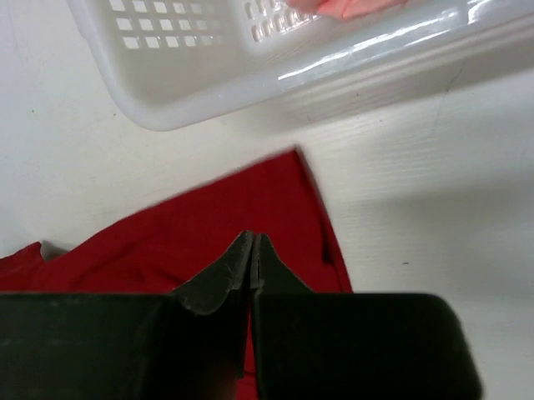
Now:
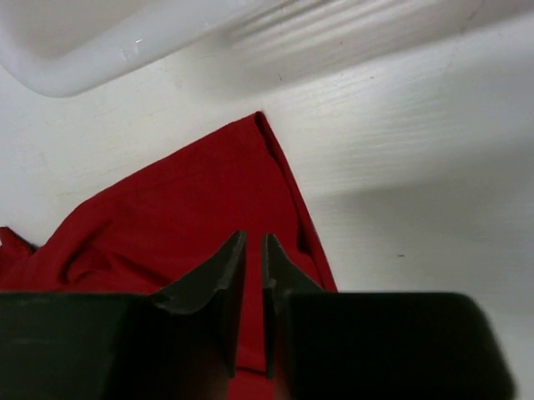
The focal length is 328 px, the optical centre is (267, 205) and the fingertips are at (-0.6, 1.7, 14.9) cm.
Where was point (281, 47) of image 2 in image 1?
[311, 96]
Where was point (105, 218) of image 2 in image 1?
[141, 232]
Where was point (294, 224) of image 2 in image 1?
[320, 237]
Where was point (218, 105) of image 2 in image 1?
[257, 139]
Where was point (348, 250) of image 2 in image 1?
[363, 259]
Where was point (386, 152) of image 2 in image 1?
[392, 177]
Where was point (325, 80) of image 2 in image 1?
[344, 121]
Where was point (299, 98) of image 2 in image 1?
[323, 135]
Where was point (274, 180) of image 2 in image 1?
[303, 199]
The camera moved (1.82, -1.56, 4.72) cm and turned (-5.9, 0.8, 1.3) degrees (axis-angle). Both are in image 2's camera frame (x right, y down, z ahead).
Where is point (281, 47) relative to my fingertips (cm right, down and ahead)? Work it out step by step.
Match in image 1: (311, 96)
Lens distortion: small
Without the rotation = (311, 96) rotated by (5.9, -0.8, -1.3) degrees = (305, 56)
Parallax in x = 305 - 281 = 24 px
Pixels from centre = 305 - 267 = 38 px
Depth = (focal length × move right - pixels from centre × move ahead) / parallax = (328 × 1.82 - 38 × 4.72) / 24 = (596.96 - 179.36) / 24 = 417.6 / 24 = 17.4 cm
Right of the camera = (x - centre x) × depth / focal length = (281 - 267) × 17.4 / 328 = 0.7 cm
Down from the camera = (y - centre y) × depth / focal length = (47 - 205) × 17.4 / 328 = -8.4 cm
Offset = (right, down, depth) - fingertips = (0.7, -8.4, 17.4) - (-0.6, 1.7, 14.9) = (1.3, -10.1, 2.5) cm
Is that point where the fingertips would close? no
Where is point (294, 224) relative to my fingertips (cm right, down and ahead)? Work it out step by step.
Match in image 1: (320, 237)
Lens distortion: small
Without the rotation = (320, 237) rotated by (5.9, -0.8, -1.3) degrees = (315, 202)
Parallax in y = 202 - 224 = -22 px
Pixels from centre = 202 - 205 = -3 px
Depth = (focal length × move down - pixels from centre × move ahead) / parallax = (328 × (-1.56) - (-3) × 4.72) / (-22) = (-511.68 - (-14.16)) / (-22) = -497.52 / (-22) = 22.6 cm
Right of the camera = (x - centre x) × depth / focal length = (294 - 267) × 22.6 / 328 = 1.9 cm
Down from the camera = (y - centre y) × depth / focal length = (224 - 205) × 22.6 / 328 = 1.3 cm
Offset = (right, down, depth) - fingertips = (1.9, 1.3, 22.6) - (-0.6, 1.7, 14.9) = (2.5, -0.4, 7.7) cm
Is that point where the fingertips would close? no
